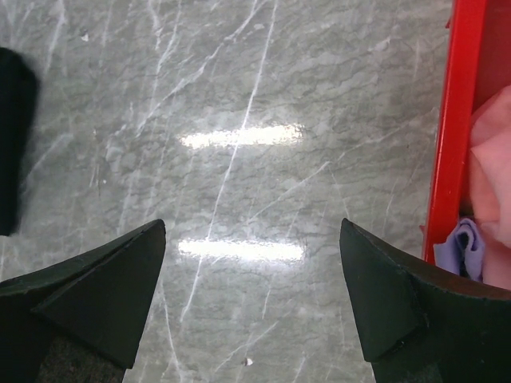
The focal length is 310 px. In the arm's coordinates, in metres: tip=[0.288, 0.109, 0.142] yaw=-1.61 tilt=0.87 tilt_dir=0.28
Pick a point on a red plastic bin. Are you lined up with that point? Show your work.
Red plastic bin: pixel (473, 56)
Going straight down, the gripper lands at: (310, 201)
Gap right in the picture ~ 0.101 m
Gap up in the picture ~ 0.086 m
Picture right, in the arm's axes = (cos(yaw), sin(yaw)) = (cos(-1.61), sin(-1.61)) = (-0.039, -0.999)
Picture up, in the arm's axes = (-sin(yaw), cos(yaw)) = (0.999, -0.039)
Move = gap right * picture right + gap up * picture up = 0.101 * (-0.039, -0.999) + 0.086 * (0.999, -0.039) = (0.082, -0.104) m
New position = tip + move = (0.288, 0.109) + (0.082, -0.104) = (0.370, 0.005) m
Distance to move = sqrt(0.082**2 + (-0.104)**2) = 0.132 m
Lined up (within 0.02 m)? 0.132 >= 0.02, so no
